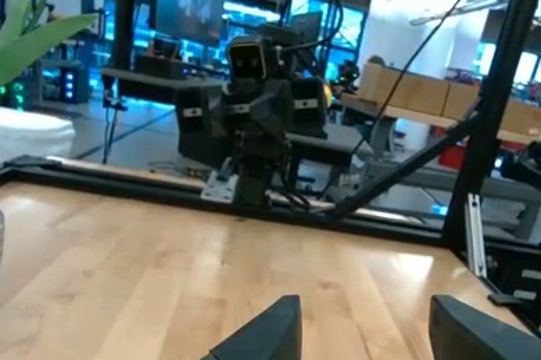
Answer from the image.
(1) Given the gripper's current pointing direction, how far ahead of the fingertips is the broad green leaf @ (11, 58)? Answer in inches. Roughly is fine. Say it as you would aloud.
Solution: Ten inches
